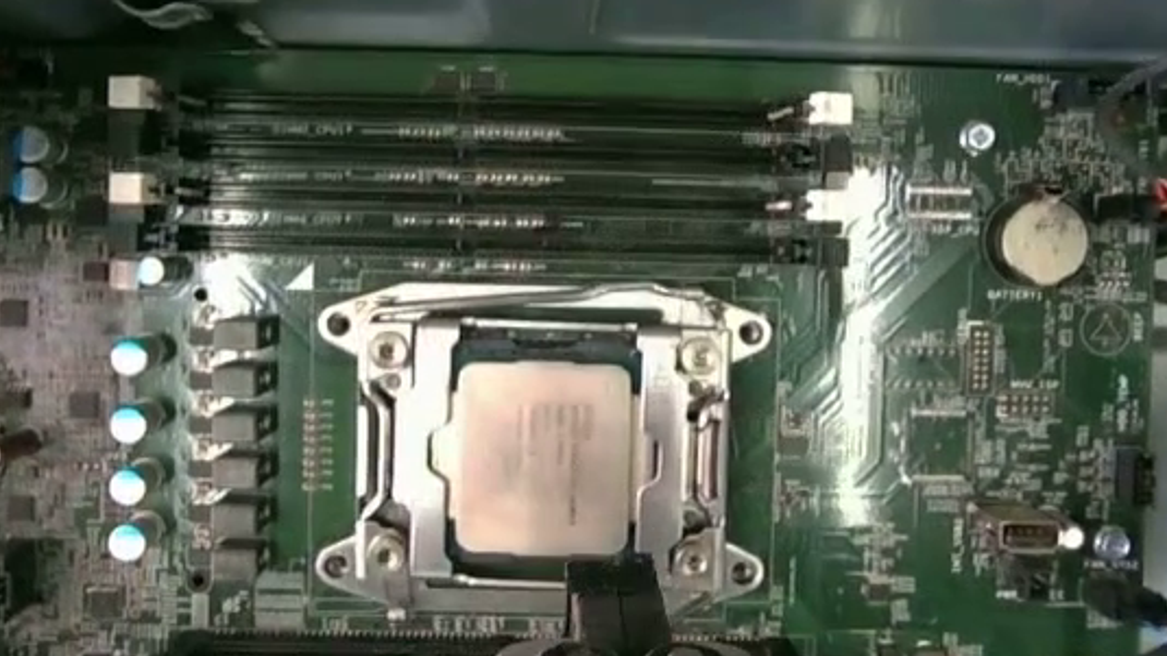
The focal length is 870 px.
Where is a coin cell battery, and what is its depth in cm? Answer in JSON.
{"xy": [1037, 240], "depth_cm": 19.5}
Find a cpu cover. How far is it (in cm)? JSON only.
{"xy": [539, 360], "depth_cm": 19.3}
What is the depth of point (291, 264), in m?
0.197
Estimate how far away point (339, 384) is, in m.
0.198
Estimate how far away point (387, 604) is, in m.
0.198
